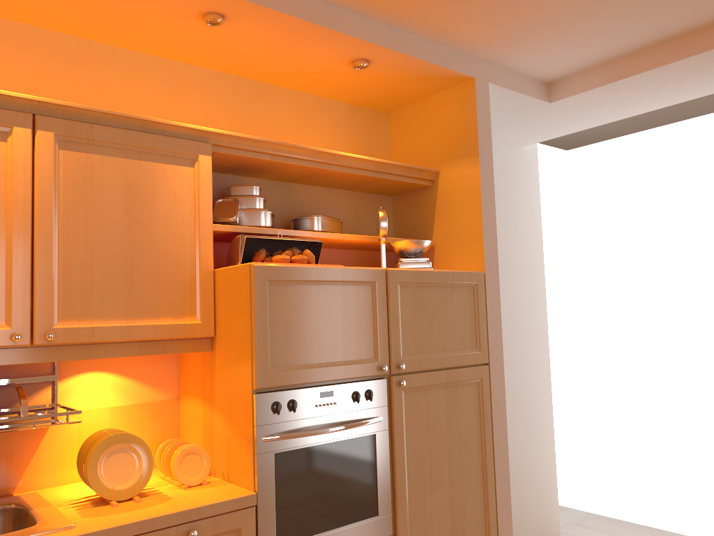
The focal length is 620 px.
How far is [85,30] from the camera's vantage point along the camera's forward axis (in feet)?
7.50

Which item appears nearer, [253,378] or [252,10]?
[253,378]

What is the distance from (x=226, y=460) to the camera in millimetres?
2145

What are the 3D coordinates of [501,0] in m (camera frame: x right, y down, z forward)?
(0.56, -1.03, 2.37)

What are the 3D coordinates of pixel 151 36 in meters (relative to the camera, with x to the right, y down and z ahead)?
(-0.78, -0.88, 2.36)

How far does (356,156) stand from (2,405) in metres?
1.64

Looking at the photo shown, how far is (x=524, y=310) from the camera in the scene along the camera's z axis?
13.0 ft

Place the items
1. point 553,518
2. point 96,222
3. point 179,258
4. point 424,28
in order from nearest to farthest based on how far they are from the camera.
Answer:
point 96,222
point 179,258
point 424,28
point 553,518

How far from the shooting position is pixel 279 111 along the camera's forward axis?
2889 millimetres

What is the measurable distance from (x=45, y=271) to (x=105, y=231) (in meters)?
0.23

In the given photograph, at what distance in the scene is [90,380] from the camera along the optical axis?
89.0 inches

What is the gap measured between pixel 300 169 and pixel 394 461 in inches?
49.5

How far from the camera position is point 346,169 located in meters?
2.73

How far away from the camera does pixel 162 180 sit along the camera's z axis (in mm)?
2162

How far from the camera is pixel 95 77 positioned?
2364mm

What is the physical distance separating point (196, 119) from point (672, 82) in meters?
2.28

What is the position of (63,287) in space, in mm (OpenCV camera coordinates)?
(-915, 62, 1930)

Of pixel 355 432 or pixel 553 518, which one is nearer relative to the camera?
pixel 355 432

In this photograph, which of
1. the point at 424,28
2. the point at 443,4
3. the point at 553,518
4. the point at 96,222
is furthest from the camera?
the point at 553,518

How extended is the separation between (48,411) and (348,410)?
3.45ft

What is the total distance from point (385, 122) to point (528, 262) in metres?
1.41

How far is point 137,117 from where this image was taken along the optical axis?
6.87 feet

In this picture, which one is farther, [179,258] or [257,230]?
[257,230]
